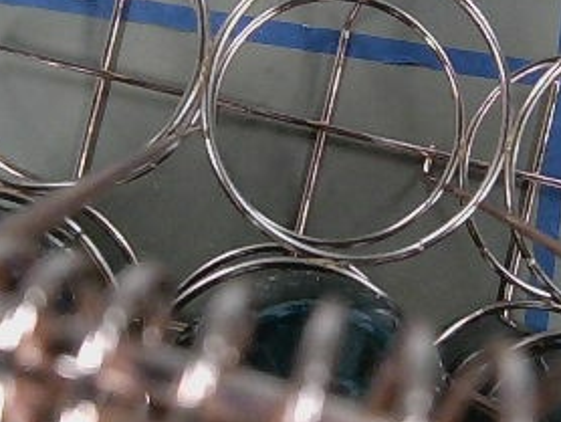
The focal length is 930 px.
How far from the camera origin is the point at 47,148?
0.36 metres

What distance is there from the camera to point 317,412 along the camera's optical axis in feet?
0.44

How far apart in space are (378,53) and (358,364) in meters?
0.22

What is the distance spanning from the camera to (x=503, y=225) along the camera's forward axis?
37.0 cm

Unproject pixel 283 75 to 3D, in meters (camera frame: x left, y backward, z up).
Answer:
(-0.001, -0.367, 0.053)

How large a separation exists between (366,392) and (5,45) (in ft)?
0.82

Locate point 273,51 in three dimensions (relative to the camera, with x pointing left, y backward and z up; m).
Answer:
(0.003, -0.366, 0.063)

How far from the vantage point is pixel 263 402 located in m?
0.13

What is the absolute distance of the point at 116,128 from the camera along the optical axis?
0.37m

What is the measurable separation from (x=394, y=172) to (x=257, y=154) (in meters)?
0.06

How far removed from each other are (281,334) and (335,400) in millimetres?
38

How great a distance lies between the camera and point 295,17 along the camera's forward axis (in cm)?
36.6

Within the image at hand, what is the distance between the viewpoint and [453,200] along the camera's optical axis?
371 millimetres

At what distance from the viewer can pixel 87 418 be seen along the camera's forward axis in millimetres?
133

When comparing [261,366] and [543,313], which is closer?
[261,366]

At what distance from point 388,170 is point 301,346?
20.2cm

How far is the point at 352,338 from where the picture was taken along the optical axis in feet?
0.57

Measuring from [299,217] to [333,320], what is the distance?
204mm

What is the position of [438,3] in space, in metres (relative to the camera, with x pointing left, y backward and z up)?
(-0.063, -0.367, 0.083)
